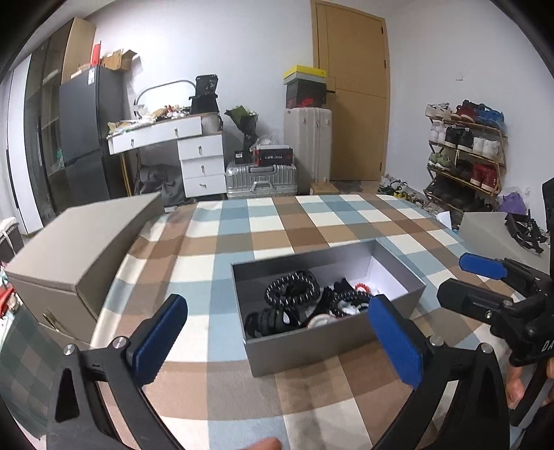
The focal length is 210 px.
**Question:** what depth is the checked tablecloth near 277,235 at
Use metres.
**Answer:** 0.390 m.

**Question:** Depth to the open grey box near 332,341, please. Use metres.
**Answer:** 0.162 m.

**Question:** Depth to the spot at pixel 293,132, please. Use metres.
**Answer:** 1.549 m.

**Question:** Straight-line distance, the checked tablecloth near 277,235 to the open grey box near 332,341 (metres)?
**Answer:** 0.250 m.

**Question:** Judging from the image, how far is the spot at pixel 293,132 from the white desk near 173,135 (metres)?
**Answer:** 0.922 m.

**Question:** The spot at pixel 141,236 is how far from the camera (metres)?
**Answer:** 0.361 m.

